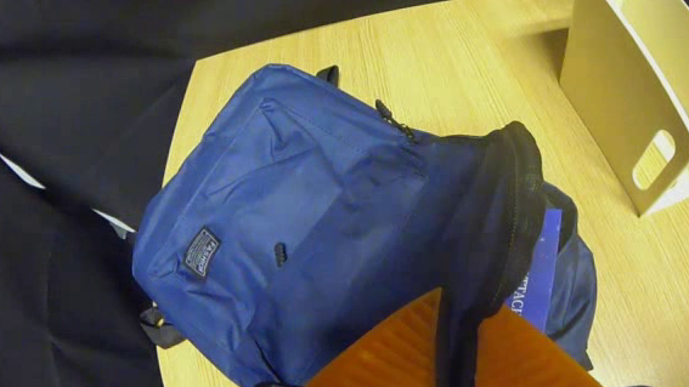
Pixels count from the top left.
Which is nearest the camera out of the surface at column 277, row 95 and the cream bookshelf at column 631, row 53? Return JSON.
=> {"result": "cream bookshelf at column 631, row 53"}
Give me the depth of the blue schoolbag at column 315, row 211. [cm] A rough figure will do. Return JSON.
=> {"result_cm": 33}
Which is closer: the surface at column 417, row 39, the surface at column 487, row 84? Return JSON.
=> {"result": "surface at column 487, row 84"}
